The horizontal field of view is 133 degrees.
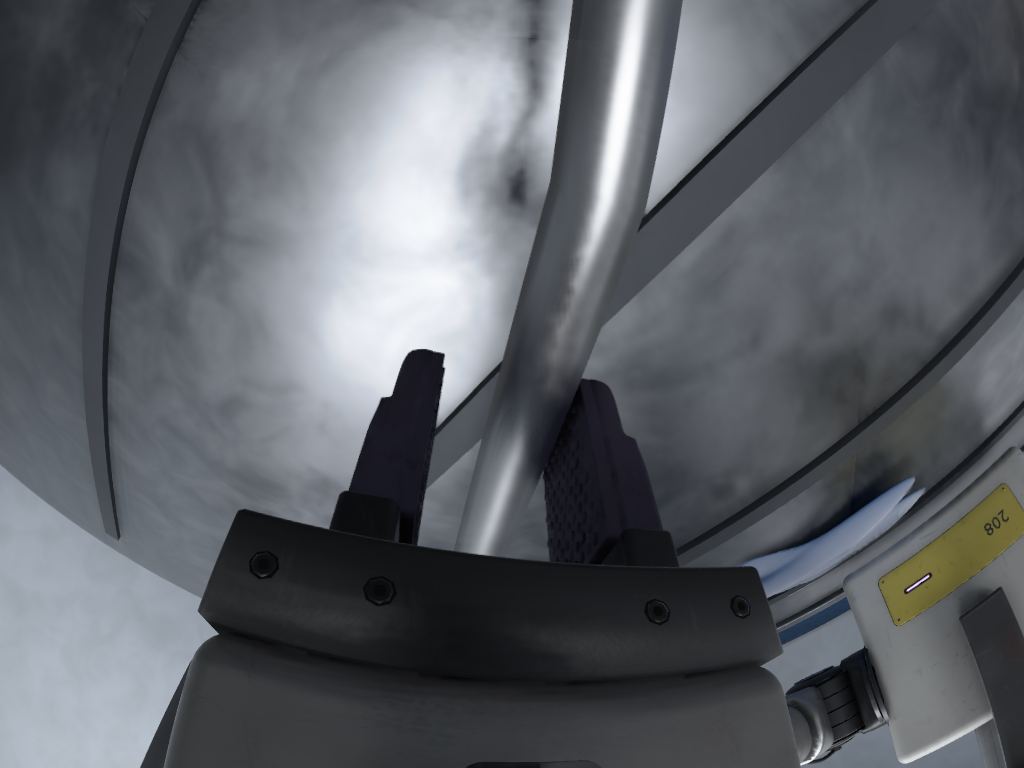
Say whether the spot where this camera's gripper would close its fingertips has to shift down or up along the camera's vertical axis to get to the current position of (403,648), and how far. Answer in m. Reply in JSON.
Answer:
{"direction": "down", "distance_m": 0.026}

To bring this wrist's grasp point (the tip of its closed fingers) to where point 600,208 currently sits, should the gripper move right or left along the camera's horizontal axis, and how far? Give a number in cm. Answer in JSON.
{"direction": "right", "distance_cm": 2.1}

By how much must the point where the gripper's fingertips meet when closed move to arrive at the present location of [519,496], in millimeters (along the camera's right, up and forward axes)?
(6, -26, 4)

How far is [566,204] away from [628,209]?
1.2 centimetres

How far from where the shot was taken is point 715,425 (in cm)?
28.5

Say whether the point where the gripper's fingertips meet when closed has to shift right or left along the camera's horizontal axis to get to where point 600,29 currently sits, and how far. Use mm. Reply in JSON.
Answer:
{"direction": "right", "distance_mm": 20}

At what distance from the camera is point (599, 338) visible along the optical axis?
0.789 ft

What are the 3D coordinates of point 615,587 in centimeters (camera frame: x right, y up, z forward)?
(1.7, -3.3, 6.5)

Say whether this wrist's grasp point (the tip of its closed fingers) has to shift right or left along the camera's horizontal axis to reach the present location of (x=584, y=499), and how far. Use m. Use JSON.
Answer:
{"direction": "right", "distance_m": 0.020}

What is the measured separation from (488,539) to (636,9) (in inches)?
6.18

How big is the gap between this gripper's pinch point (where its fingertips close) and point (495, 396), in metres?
0.01

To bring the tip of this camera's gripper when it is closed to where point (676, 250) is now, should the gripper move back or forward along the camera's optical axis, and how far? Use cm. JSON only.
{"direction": "forward", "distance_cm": 6.8}

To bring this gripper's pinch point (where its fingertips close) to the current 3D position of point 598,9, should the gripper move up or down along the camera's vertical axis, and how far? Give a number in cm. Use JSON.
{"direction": "up", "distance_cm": 7.6}

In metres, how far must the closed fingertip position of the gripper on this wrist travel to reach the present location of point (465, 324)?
0.11

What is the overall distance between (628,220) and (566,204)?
0.01 metres

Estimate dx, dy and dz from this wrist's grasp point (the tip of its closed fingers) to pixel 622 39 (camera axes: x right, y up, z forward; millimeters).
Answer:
(23, 70, -71)

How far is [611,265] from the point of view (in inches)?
3.51

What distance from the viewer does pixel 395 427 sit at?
9.0cm

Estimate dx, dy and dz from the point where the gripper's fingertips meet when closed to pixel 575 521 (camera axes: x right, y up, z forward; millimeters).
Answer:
(19, -24, -29)

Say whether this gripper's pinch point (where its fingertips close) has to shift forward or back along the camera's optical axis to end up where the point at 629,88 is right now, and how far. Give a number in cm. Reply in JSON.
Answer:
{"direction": "back", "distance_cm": 6.6}
